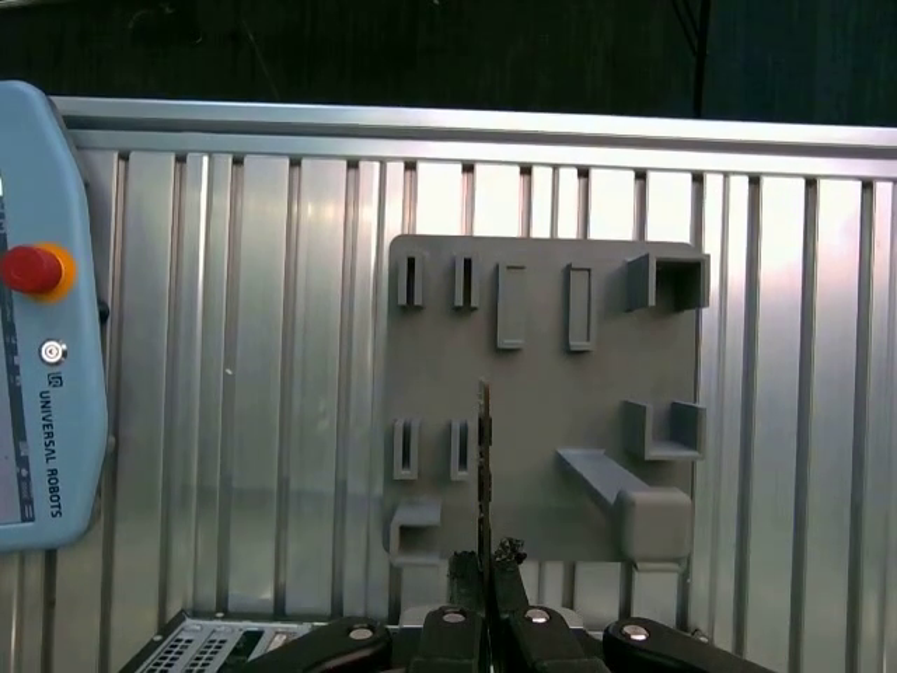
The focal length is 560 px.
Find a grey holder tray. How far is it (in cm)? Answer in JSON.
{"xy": [578, 328], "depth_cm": 36.3}
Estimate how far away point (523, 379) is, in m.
0.372
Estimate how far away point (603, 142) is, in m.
0.383
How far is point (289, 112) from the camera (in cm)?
37.9
